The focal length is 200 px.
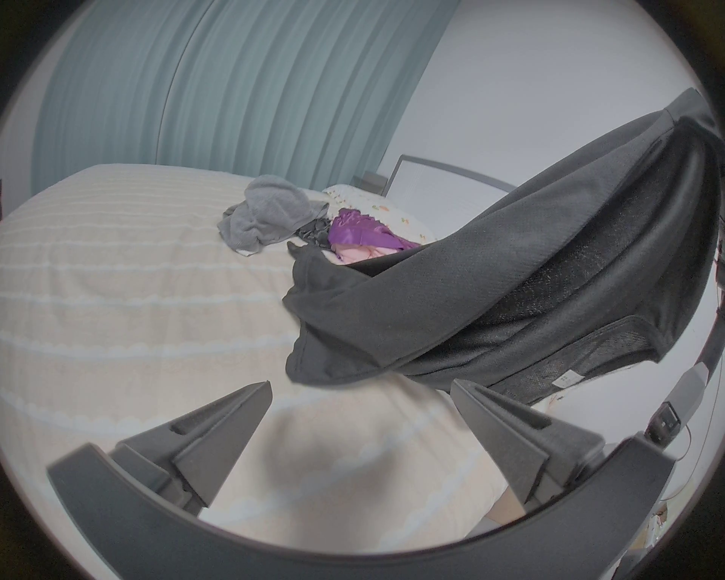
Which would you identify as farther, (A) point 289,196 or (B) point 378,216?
(B) point 378,216

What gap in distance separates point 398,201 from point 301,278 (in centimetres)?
114.6

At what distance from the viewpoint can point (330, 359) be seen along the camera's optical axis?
197 millimetres

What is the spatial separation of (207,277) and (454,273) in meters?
0.311

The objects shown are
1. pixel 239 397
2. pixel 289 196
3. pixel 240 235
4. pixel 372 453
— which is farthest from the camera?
pixel 289 196

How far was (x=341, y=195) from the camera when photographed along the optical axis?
1.058 m

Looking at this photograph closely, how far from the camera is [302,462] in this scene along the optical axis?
125 millimetres

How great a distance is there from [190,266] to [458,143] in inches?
51.33

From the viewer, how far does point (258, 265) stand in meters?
0.316

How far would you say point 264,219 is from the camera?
352mm

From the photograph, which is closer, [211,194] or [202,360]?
[202,360]

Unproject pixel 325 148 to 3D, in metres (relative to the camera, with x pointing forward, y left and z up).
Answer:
(1.289, 0.279, 1.081)

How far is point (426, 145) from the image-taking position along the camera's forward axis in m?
1.079

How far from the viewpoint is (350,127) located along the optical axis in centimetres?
124.8

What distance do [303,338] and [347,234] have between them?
284mm

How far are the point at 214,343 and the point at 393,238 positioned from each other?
0.426 metres

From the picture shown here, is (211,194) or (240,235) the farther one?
(211,194)

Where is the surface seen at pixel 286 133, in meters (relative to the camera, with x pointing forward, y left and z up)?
(1.091, 0.524, 1.091)

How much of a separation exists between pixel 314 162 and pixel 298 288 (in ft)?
4.696

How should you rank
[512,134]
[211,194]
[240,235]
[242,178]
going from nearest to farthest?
1. [240,235]
2. [211,194]
3. [512,134]
4. [242,178]

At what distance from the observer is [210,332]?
18.4cm

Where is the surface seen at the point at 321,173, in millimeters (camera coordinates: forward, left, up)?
(1412, 325, 937)

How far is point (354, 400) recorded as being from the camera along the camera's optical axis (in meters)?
0.192
